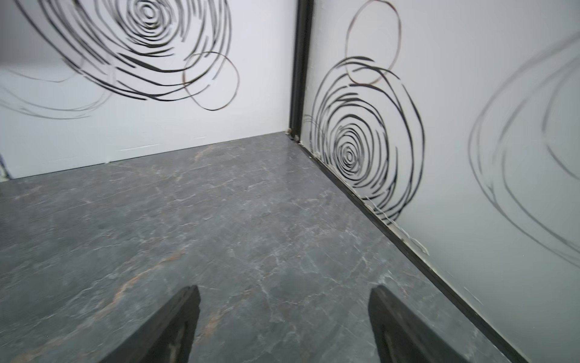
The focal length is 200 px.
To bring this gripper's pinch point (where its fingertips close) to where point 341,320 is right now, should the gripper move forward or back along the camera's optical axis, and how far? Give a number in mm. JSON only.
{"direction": "forward", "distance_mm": 121}

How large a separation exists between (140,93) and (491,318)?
66.7 cm

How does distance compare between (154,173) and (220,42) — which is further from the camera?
(220,42)

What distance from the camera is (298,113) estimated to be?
0.571 m

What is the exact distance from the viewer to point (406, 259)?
27.2cm

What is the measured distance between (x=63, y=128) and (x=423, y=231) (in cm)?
67.4

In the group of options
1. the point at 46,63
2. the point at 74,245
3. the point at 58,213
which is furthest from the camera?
the point at 46,63

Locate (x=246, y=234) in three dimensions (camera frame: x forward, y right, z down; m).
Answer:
(0.295, -0.055, 0.073)

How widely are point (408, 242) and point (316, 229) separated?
17.0cm

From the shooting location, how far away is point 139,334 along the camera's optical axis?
66 millimetres

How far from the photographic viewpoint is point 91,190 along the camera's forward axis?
354 millimetres

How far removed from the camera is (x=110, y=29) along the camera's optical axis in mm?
361

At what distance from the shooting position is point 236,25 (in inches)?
17.12

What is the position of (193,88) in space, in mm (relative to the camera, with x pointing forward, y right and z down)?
(456, -203, -192)

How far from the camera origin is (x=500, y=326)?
0.802 ft

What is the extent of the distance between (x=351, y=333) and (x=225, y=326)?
12.9 centimetres

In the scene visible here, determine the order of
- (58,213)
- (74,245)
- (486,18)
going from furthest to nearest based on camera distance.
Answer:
(58,213) → (74,245) → (486,18)

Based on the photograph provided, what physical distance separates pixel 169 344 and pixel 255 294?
0.558ft

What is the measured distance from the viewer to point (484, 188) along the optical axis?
23.5 cm

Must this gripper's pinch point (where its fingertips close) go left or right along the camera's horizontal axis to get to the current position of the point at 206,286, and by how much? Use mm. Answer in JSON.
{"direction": "left", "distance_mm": 91}

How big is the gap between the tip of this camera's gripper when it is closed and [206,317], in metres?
0.166

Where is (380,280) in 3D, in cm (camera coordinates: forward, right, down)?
(25.0, 11.9, 11.5)

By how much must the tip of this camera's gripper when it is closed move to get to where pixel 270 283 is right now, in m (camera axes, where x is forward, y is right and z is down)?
(0.148, -0.016, 0.064)

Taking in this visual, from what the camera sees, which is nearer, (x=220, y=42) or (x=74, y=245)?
(x=74, y=245)

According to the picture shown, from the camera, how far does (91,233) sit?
0.286 meters

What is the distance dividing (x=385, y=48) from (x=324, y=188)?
9.10 inches
